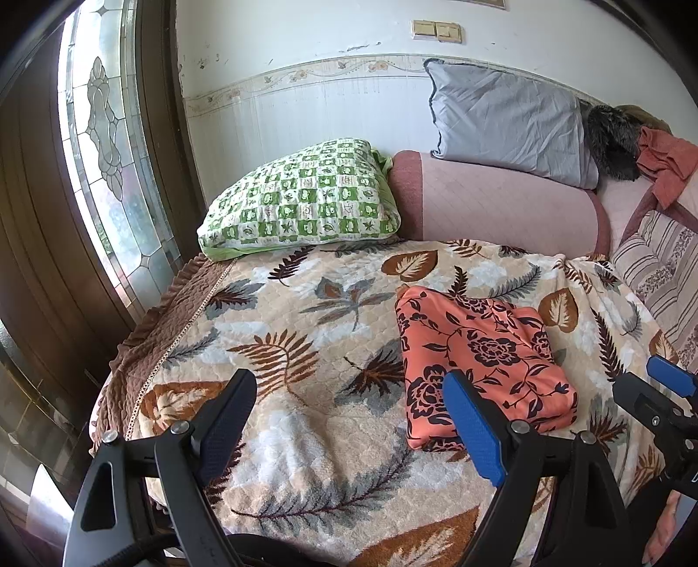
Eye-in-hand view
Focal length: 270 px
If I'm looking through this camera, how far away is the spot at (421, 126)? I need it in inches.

30.2 in.

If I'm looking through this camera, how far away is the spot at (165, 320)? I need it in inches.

19.0 in.

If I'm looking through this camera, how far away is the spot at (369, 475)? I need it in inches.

10.0 in.

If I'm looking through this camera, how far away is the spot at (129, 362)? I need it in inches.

14.7 in.

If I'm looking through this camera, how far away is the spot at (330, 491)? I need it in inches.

9.4 in.

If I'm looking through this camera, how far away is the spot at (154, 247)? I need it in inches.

32.4 in.

